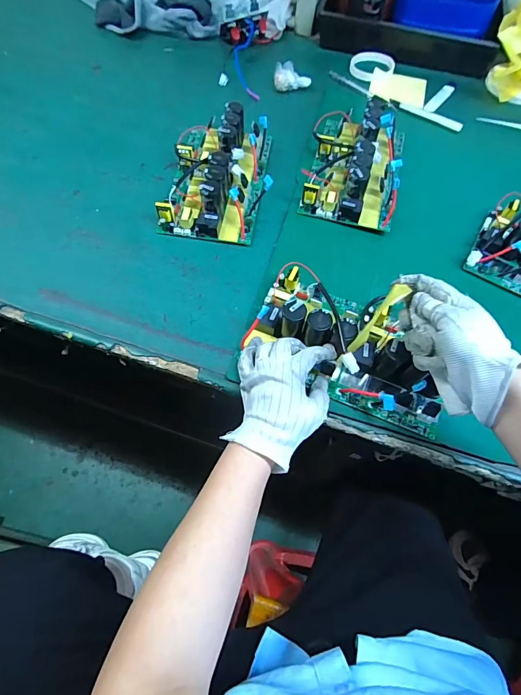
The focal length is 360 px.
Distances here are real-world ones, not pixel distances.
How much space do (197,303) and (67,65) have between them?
2.017 ft

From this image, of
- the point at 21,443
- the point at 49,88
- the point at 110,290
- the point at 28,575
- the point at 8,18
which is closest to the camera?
the point at 28,575

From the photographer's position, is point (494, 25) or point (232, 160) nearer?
point (232, 160)

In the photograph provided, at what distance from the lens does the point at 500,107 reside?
2.316 ft

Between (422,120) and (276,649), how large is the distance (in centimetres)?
85.6

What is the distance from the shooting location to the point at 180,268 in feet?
1.659

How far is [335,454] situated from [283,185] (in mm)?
529

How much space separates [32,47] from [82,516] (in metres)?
1.117

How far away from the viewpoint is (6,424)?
110.9 cm

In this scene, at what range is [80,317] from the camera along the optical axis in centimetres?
46.6

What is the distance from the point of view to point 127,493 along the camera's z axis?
3.417ft

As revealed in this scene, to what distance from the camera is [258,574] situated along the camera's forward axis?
0.750 m

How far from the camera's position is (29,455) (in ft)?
3.528

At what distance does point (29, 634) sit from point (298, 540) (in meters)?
0.724

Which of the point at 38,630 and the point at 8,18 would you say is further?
the point at 8,18

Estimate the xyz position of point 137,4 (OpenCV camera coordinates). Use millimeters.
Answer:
(-251, -703, 745)

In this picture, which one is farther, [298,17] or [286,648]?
[298,17]

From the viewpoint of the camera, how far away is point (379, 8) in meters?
0.711

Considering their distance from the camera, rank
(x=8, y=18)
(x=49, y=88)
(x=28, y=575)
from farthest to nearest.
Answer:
(x=8, y=18)
(x=49, y=88)
(x=28, y=575)

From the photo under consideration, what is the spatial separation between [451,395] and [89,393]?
1004 millimetres

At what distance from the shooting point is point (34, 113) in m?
0.643

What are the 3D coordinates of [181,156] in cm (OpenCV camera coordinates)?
(-12.4, -29.9, 56.9)

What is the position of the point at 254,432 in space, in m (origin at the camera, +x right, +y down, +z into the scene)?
(-0.006, 0.083, 0.357)
